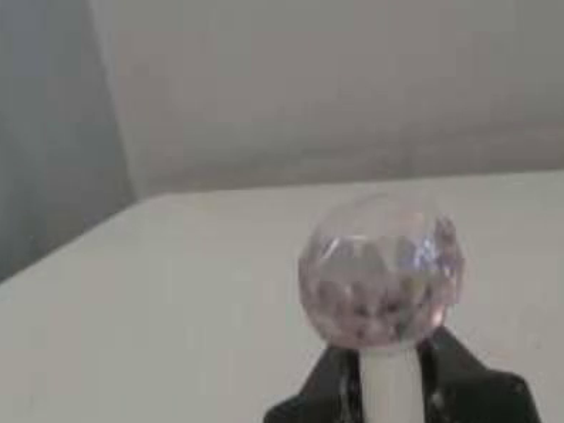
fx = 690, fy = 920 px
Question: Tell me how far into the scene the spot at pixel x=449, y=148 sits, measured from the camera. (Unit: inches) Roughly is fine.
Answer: 16 inches

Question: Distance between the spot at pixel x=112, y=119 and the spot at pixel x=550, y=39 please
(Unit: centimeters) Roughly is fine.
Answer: 38 centimeters

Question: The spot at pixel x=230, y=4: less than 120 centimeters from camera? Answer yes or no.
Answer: yes

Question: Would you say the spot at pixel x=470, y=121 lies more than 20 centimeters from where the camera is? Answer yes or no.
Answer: yes

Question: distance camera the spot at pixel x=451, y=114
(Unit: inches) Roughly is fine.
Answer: 16 inches

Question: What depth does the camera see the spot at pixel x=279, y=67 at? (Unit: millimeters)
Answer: 474 millimeters

